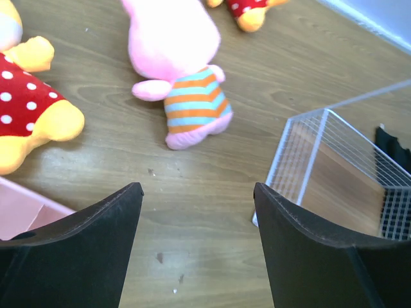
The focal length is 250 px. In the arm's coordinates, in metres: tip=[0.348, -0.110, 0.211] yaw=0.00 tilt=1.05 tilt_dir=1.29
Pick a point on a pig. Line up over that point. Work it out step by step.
Pig: at (187, 84)
Spot straight below the gripper: (134, 186)
Offset right in the picture ≈ 0.046 m
Offset up in the picture ≈ 0.122 m
Picture right, in the arm's axes = (cos(yaw), sin(yaw)) = (cos(0.00), sin(0.00)) = (1.000, 0.000)
Picture up, in the arm's axes = (-sin(yaw), cos(yaw)) = (0.000, 1.000)
Move = offset right × picture right + offset up × picture up = 0.046 × (1.000, 0.000) + 0.122 × (0.000, 1.000) = (0.046, 0.122) m
Goal = tip + move = (0.348, -0.110) + (0.046, 0.122) = (0.394, 0.012) m
Length of the move = √(0.046² + 0.122²) = 0.130 m
Lined up before the move (within 0.02 m)? 0.130 ≥ 0.02, so no
